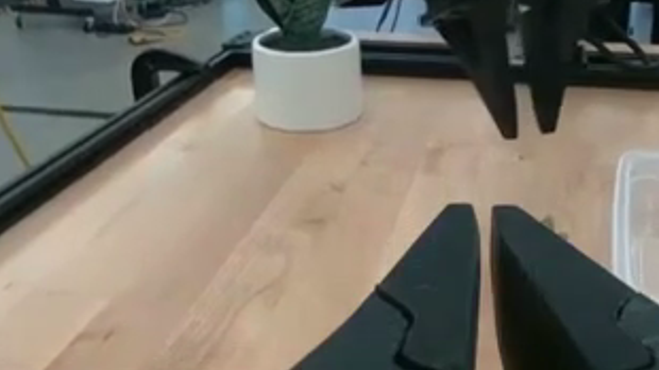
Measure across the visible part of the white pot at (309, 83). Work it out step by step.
Actual span ≈ 9.3 cm
Edges: (256, 80), (362, 80)
Apparent span = 362 - 256 = 106 px
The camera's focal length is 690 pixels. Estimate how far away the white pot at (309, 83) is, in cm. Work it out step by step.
Depth = focal length × actual span / apparent span = 690 × 9.3 / 106 = 60.5 cm
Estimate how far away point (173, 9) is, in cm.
408.3
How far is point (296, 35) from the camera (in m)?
0.604
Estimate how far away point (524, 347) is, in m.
0.085
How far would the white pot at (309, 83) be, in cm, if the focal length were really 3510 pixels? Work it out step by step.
Depth = focal length × actual span / apparent span = 3510 × 9.3 / 106 = 308.0 cm
